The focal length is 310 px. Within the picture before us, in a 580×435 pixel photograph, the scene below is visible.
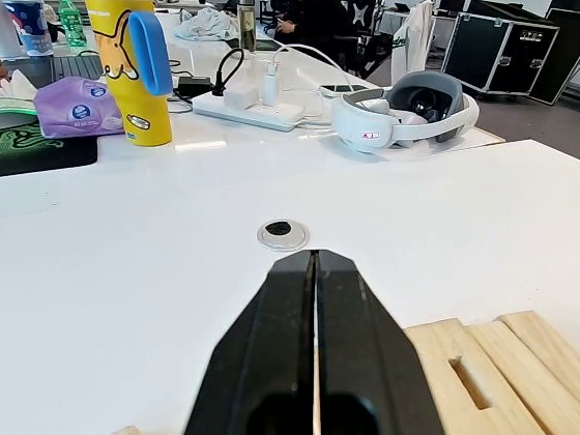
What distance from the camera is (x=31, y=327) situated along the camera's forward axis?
0.815 ft

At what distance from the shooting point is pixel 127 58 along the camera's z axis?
0.463 m

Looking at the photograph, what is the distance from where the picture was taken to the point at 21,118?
0.578 metres

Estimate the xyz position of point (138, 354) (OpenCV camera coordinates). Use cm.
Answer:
(-11.1, 10.1, 23.2)

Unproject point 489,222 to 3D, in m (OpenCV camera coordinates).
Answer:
(0.260, 0.006, 0.393)

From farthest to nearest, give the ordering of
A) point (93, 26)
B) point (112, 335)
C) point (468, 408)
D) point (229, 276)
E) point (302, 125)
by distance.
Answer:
point (302, 125)
point (93, 26)
point (229, 276)
point (112, 335)
point (468, 408)

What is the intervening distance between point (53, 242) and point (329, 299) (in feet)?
1.175

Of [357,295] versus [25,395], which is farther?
[25,395]

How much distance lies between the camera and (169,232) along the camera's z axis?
35.2 centimetres

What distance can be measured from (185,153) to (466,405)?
0.494 metres

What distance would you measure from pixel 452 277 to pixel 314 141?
37.3 centimetres

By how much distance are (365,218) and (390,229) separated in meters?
0.036

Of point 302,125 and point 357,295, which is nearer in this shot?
point 357,295

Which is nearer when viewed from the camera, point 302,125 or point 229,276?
point 229,276

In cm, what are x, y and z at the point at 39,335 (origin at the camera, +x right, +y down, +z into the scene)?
(-18.7, 8.9, 24.3)

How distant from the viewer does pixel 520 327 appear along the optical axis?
0.774ft

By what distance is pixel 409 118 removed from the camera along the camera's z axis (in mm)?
580

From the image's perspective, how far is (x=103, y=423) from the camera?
194 millimetres

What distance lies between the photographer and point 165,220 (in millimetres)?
370

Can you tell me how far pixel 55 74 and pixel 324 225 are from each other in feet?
2.739

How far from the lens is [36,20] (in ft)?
3.022

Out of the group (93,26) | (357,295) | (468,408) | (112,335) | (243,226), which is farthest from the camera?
(93,26)

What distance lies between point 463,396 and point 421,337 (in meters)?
0.045
